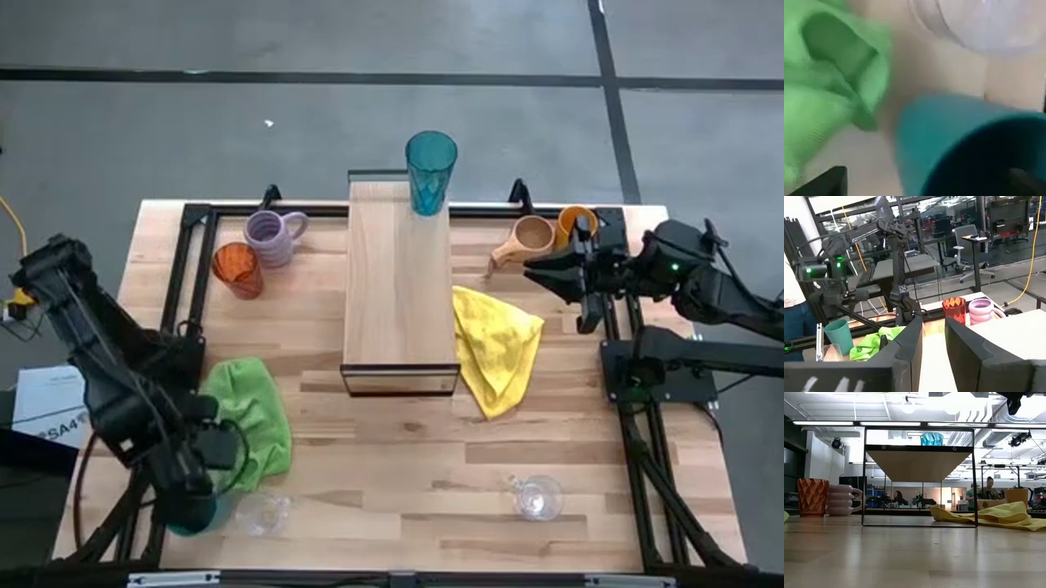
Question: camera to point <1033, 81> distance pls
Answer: About 0.29 m.

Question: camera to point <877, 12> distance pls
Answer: About 0.25 m.

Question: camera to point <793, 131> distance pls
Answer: About 0.20 m.

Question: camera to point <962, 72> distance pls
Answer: About 0.27 m.

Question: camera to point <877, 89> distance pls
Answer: About 0.23 m.

